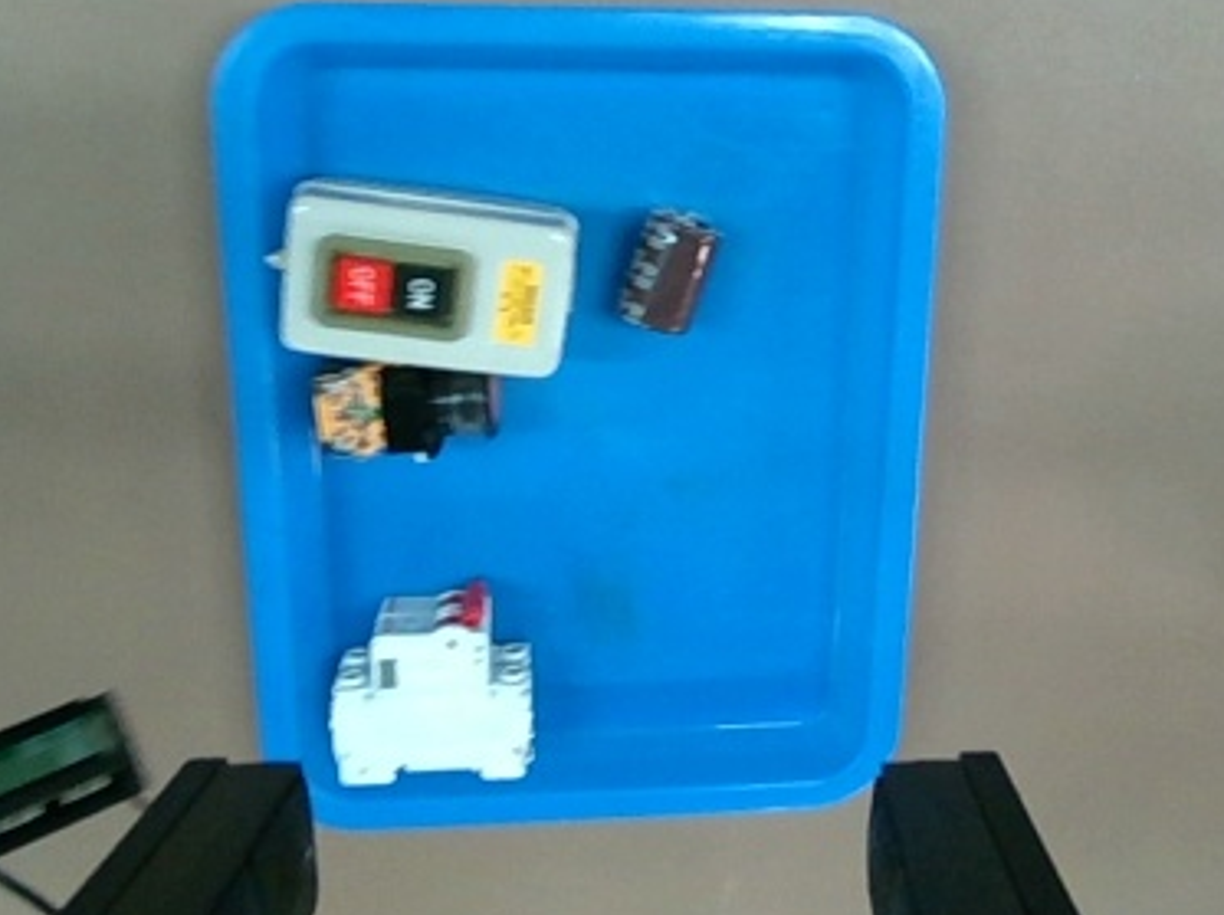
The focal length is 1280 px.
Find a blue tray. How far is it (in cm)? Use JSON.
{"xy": [910, 398], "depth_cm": 49.9}
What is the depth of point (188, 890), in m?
0.135
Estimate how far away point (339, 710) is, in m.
0.500
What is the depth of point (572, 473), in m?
0.523
